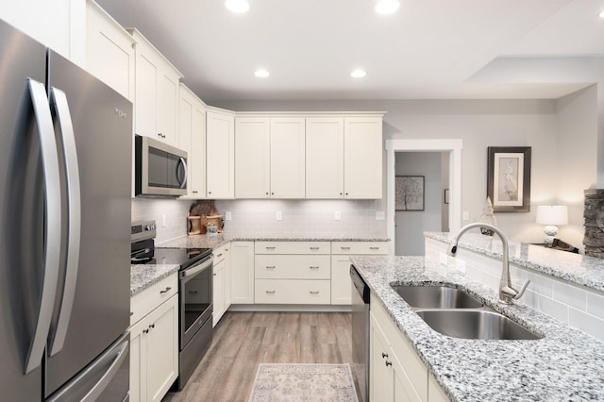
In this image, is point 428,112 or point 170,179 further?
point 428,112

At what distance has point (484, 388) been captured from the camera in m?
0.72

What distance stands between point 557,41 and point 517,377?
3.79 metres

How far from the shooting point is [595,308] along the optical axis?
1.01 meters

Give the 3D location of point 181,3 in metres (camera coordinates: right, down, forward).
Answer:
(-0.83, -1.37, 2.16)

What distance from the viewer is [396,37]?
259 centimetres

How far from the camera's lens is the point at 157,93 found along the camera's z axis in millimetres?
2465

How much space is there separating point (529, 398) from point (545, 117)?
15.7 feet

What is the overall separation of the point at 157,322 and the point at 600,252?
15.1 feet

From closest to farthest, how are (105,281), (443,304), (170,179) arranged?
(105,281) → (443,304) → (170,179)

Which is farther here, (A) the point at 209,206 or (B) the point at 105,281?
(A) the point at 209,206

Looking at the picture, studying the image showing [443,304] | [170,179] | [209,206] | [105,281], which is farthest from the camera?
[209,206]

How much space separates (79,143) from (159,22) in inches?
76.8

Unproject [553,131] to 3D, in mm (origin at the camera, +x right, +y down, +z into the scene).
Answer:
(3399, -938, 4230)

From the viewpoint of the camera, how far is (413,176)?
5.94m

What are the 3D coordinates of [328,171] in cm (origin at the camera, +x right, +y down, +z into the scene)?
(34, -38, 396)

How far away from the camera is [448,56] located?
2951 mm

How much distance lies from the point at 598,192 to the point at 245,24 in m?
4.18

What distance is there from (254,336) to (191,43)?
9.16ft

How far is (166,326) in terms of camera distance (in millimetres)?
1995

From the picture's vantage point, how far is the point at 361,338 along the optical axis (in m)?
1.90

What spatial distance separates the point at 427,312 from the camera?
1405 mm

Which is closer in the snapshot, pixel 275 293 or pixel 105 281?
pixel 105 281
